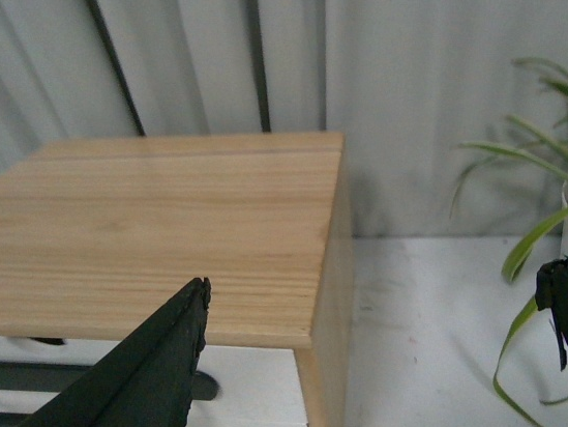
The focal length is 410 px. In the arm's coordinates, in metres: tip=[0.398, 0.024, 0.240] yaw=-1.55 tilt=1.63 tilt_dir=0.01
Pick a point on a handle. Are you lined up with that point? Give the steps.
Handle: at (30, 377)
Spot straight below the gripper: below the image
Offset right in the image ≈ -0.209 m
Offset up in the image ≈ 0.101 m
Image right, in the arm's axes = (cos(yaw), sin(yaw)) = (cos(-1.55), sin(-1.55)) = (0.021, -1.000)
Image up, in the arm's axes = (-sin(yaw), cos(yaw)) = (1.000, 0.021)
Move = offset right * image right + offset up * image up = -0.209 * (0.021, -1.000) + 0.101 * (1.000, 0.021) = (0.097, 0.211) m
Goal = tip + move = (0.398, 0.024) + (0.097, 0.211) = (0.495, 0.235) m
Distance to move = sqrt(0.097^2 + 0.211^2) = 0.232 m
Lined up (within 0.02 m)? 0.232 >= 0.02, so no
